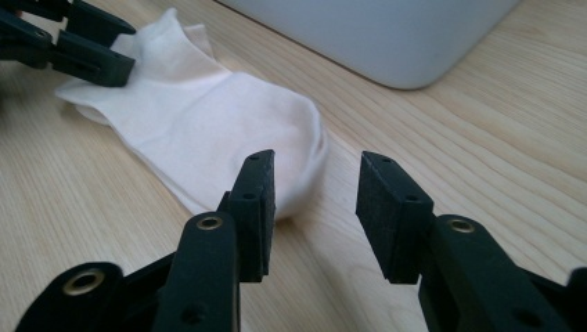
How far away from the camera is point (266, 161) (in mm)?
92

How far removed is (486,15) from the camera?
18.4 cm

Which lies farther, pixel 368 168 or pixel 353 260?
pixel 353 260

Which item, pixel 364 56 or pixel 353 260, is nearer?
pixel 353 260

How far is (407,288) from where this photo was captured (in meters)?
0.123

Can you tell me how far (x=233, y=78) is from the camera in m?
0.185

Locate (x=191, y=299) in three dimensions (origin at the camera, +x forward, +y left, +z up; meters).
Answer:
(0.046, 0.016, -0.021)

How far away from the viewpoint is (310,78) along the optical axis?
0.657 feet

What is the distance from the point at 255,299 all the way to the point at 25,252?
0.114 metres

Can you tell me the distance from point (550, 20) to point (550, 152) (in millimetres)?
132

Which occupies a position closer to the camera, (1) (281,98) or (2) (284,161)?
(2) (284,161)

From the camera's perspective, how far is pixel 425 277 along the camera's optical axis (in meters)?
0.072

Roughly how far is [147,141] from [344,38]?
0.131 metres

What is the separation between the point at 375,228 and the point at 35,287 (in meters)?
0.150

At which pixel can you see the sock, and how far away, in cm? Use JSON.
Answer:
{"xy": [208, 125], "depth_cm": 16.8}

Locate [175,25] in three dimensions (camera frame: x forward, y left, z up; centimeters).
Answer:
(18.6, 7.3, 8.7)

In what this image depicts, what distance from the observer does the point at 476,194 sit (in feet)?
0.475

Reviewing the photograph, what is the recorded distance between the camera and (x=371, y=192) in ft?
0.297
